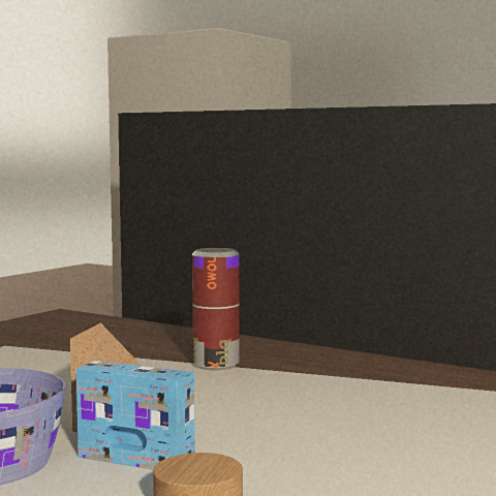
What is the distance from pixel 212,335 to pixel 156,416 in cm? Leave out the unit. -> 29.5
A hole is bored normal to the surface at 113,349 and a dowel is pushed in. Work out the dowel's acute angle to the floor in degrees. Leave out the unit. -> 45
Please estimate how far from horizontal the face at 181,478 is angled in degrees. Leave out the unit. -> 1
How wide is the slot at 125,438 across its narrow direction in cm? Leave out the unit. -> 1.8
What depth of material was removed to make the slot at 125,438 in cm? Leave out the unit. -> 1.2
